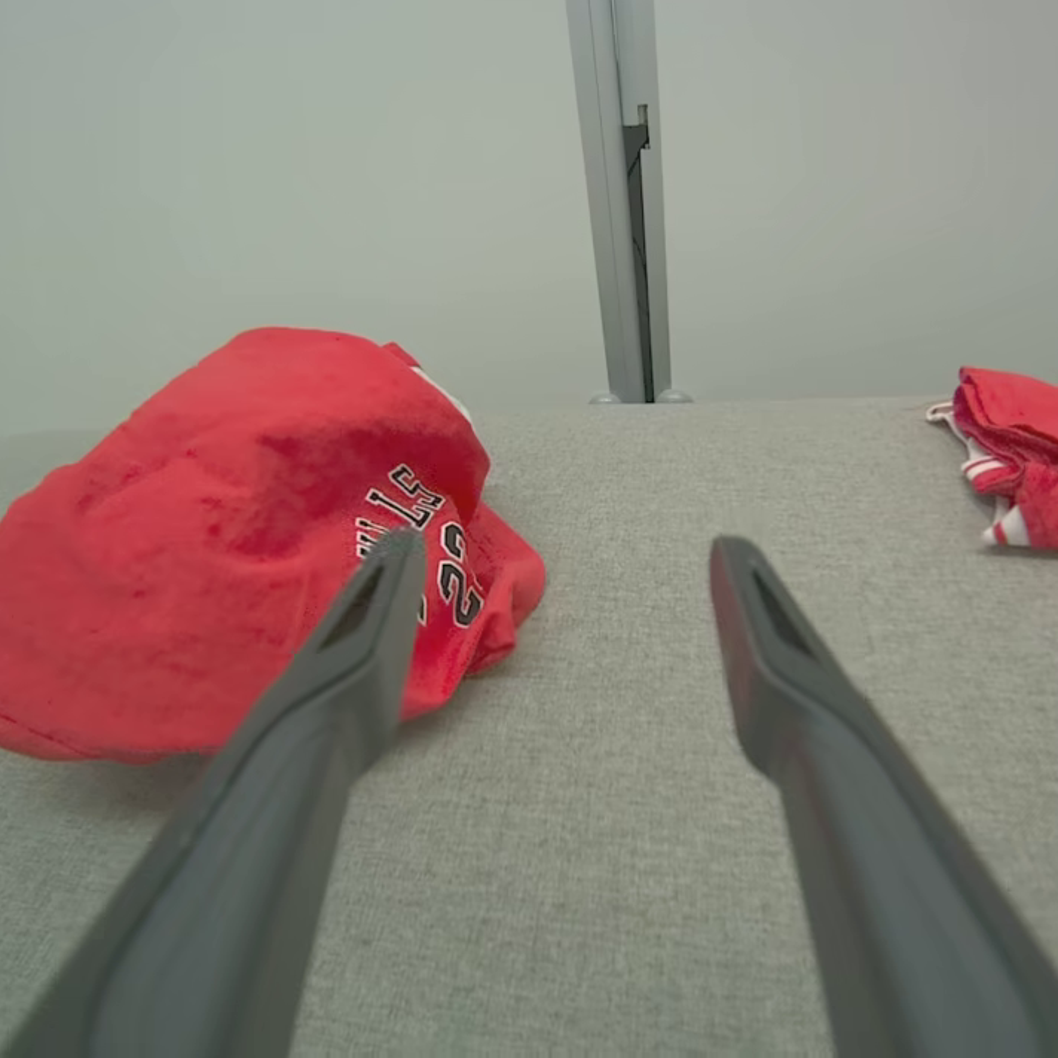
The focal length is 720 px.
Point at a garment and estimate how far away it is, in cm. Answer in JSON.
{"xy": [159, 569], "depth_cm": 19.4}
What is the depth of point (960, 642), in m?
0.232
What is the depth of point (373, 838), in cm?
19.9
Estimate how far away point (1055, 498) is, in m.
0.251
